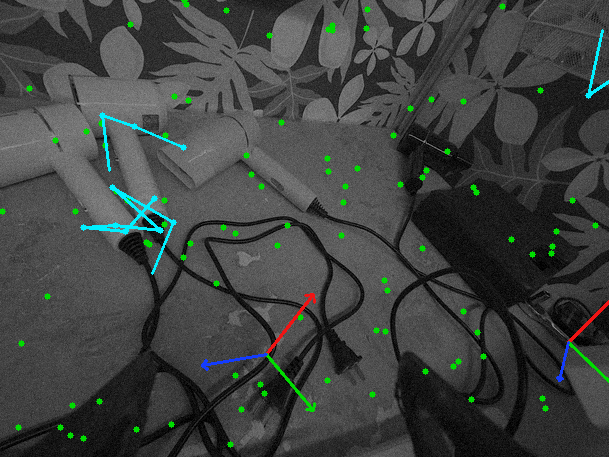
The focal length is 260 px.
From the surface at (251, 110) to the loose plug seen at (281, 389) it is 535 mm.
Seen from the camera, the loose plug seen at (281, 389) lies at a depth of 227 mm.
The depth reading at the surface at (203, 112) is 524 mm.
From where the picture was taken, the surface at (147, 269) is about 250 mm away.
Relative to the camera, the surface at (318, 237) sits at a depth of 376 mm.
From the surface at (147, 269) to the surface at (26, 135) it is 188 mm.
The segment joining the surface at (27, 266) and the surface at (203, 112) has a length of 407 mm.
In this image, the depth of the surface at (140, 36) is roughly 395 mm.
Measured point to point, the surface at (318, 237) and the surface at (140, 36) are 429 mm apart.
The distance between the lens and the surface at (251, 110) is 579 mm.
